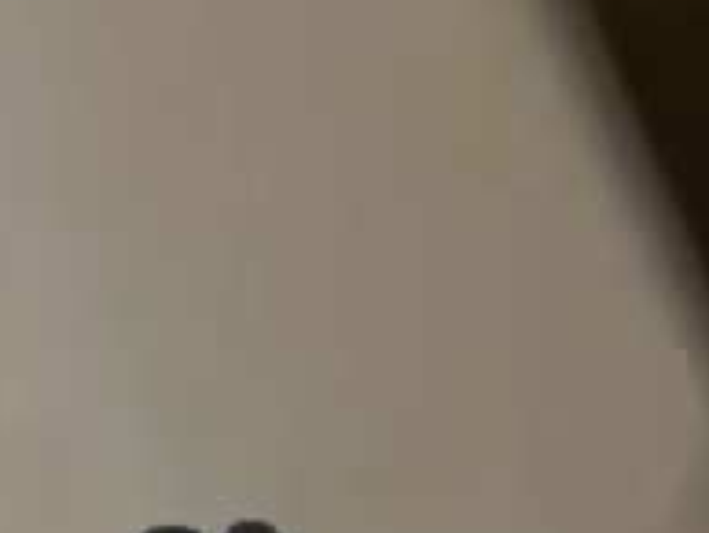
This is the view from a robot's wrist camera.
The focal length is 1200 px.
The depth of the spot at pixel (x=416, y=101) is 7 in.
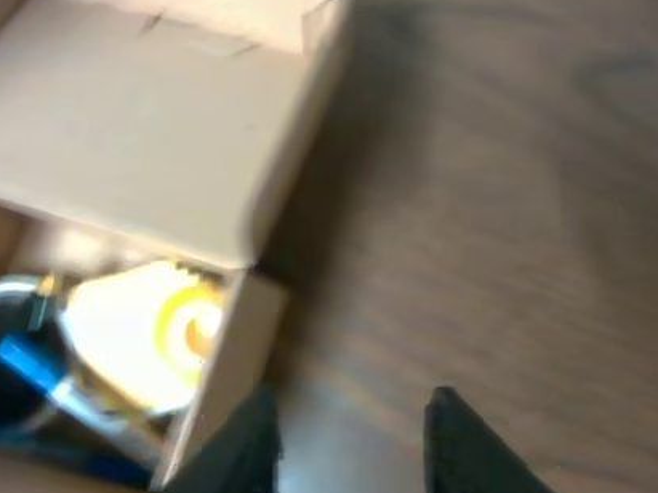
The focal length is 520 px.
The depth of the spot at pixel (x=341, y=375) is 12 in.
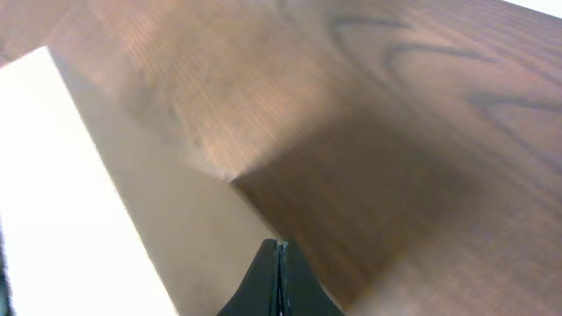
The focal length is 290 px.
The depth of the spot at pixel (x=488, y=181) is 10 in.
